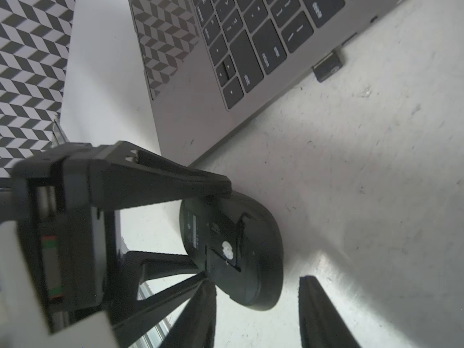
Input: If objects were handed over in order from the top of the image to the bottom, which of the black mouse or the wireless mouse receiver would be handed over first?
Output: the wireless mouse receiver
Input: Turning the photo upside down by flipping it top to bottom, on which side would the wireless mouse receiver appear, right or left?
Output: right
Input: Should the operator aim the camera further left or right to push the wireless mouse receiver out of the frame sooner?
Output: left
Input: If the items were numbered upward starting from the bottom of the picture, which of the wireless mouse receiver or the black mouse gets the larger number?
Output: the wireless mouse receiver
